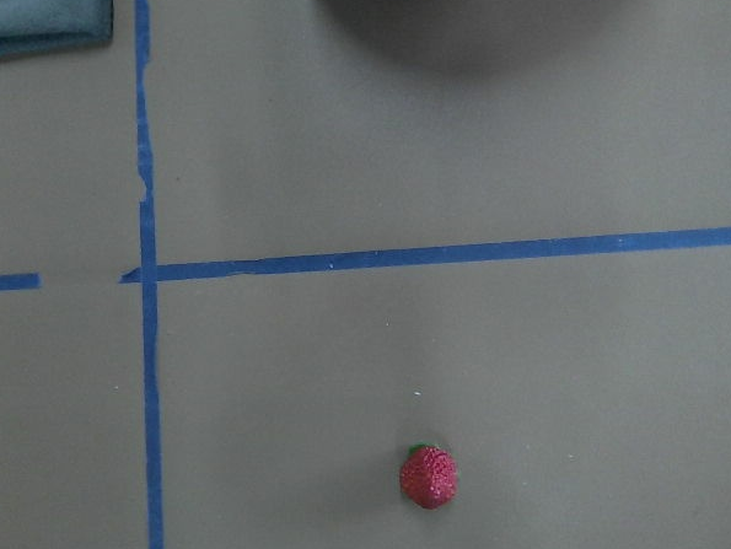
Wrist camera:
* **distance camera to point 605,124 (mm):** 323
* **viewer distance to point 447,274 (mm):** 328
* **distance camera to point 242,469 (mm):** 335
